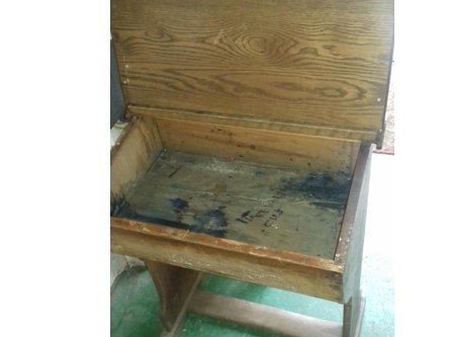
Checking: how far is the oak desk lid at x=257, y=28 from my camera right now (m)?
Answer:
1.50 m
If I'm looking through this camera, how far away is the wooden leg at x=350, y=333 (m)?
Answer:
1.64 m
